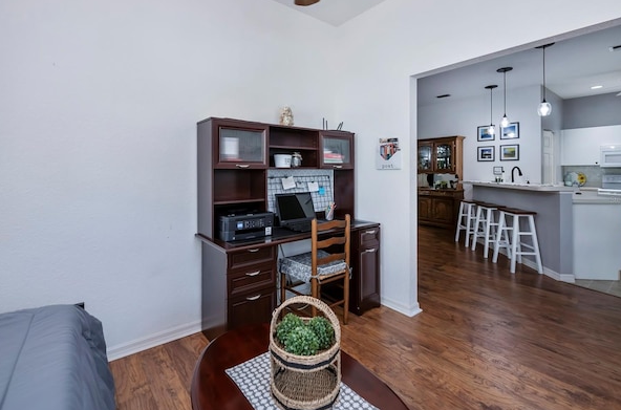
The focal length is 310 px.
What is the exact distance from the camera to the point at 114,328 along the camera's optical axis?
2.29 metres

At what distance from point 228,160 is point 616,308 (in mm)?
3889

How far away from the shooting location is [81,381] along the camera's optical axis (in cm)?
123

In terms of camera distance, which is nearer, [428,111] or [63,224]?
[63,224]

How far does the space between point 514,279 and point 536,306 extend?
0.80 meters

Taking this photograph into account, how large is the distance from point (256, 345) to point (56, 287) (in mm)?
1517

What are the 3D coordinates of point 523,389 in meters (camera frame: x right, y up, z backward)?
(1.32, -1.14, -1.93)

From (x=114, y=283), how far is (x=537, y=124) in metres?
6.82

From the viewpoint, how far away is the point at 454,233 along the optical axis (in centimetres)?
647

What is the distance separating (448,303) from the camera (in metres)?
3.17

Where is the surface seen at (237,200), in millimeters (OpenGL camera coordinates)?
(-600, 36, -2537)

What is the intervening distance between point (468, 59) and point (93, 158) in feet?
9.63

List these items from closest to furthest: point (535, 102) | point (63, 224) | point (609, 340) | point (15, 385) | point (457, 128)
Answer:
point (15, 385) < point (63, 224) < point (609, 340) < point (535, 102) < point (457, 128)

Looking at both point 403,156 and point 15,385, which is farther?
point 403,156

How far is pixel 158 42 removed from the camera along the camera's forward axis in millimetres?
2392

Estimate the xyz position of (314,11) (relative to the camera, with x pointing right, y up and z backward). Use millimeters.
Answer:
(37, 2030, -3186)

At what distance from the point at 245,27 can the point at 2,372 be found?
2.88 metres

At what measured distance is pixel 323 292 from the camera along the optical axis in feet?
11.0

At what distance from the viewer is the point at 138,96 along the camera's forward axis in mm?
2311

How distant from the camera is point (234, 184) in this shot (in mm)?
2769

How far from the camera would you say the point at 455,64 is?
2.56m

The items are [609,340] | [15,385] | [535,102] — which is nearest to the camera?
[15,385]

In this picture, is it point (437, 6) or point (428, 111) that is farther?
point (428, 111)
